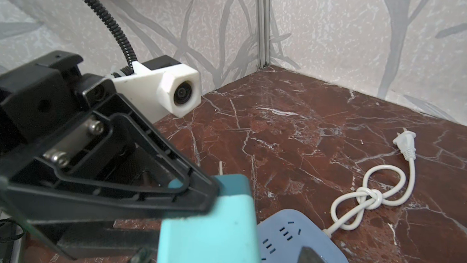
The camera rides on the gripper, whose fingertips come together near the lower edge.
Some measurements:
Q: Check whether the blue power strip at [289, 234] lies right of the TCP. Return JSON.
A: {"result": true}
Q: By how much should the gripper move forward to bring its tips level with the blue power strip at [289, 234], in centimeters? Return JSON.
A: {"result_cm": 11.6}
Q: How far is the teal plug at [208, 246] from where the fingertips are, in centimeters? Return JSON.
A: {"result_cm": 1.5}
